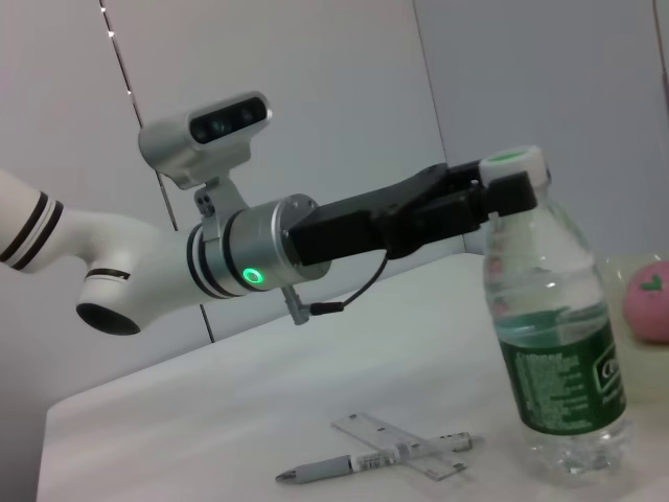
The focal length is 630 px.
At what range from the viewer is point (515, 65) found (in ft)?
2.36

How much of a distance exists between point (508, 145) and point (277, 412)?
17.10 inches

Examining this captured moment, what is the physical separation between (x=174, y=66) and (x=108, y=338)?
1.142ft

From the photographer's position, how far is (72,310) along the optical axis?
2.551 ft

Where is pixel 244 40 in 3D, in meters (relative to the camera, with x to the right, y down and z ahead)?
(-0.124, -0.270, 0.810)

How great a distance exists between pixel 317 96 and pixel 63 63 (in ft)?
1.02

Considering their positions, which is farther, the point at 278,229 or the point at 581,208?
the point at 581,208

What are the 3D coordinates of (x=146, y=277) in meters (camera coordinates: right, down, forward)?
(-0.136, 0.017, 0.444)

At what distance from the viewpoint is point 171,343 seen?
82.6 cm

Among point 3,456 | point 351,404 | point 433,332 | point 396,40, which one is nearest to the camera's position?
point 351,404

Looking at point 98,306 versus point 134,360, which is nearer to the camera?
point 98,306

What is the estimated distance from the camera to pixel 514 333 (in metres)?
0.35

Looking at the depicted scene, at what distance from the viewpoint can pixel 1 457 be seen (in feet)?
2.49

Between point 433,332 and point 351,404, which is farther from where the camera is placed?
point 433,332

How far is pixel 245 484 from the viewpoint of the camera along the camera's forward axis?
1.515 ft

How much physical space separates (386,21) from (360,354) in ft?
1.55

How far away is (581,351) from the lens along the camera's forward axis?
0.34m

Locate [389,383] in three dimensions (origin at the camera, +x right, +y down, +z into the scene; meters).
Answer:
(0.043, 0.117, 0.569)

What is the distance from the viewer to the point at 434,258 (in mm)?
951

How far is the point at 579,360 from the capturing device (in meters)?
0.34

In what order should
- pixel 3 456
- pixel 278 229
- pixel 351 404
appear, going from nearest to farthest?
pixel 278 229
pixel 351 404
pixel 3 456

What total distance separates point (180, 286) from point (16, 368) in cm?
43.2

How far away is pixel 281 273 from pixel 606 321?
194 mm
